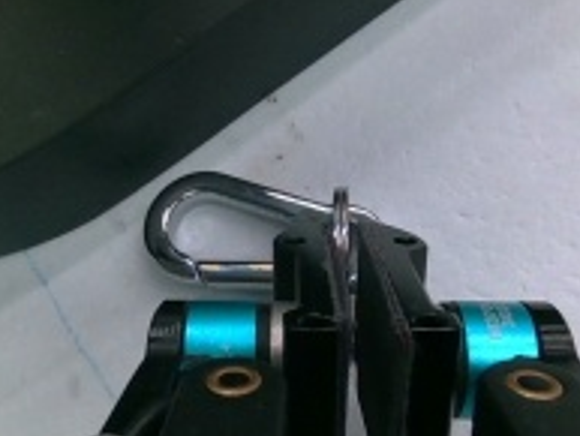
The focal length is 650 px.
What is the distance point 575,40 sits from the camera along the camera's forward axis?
0.139 meters

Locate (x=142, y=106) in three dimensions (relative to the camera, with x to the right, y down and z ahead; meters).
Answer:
(-0.026, -0.020, 0.118)

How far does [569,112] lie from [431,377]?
3.20 inches

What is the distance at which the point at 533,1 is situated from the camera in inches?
5.64

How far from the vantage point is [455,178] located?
5.16 inches

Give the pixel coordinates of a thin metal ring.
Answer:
(341, 218)

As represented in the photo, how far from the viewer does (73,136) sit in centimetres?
11.3

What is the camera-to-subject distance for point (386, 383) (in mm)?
77

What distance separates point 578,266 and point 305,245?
5.8cm

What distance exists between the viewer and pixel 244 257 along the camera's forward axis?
129 millimetres

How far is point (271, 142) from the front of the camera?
0.457 ft

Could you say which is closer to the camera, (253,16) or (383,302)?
(383,302)

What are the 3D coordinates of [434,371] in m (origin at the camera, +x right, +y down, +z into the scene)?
(0.016, 0.018, 0.074)

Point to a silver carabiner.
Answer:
(205, 230)

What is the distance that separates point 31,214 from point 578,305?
0.105 m

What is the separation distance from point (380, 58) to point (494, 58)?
2.4 centimetres

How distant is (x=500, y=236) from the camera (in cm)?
12.6

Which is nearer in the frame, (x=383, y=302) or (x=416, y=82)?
(x=383, y=302)

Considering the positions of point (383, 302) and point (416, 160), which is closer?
point (383, 302)
